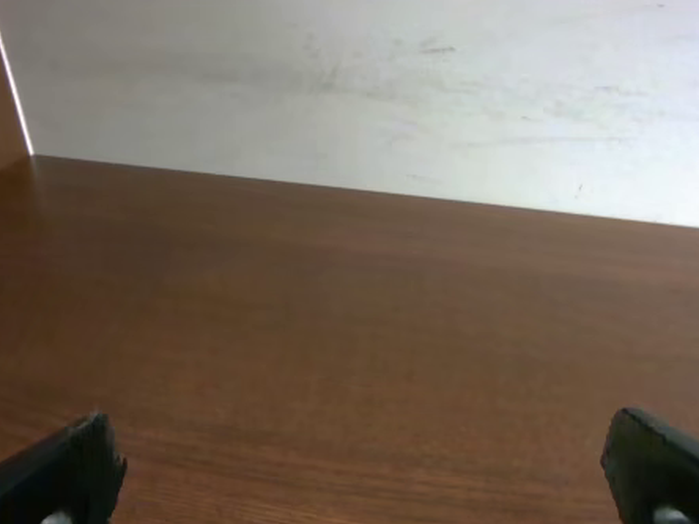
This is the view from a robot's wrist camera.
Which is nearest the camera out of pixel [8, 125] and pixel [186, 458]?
pixel [186, 458]

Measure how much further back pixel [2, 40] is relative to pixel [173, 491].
36.1 centimetres

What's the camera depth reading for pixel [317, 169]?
63.5 centimetres

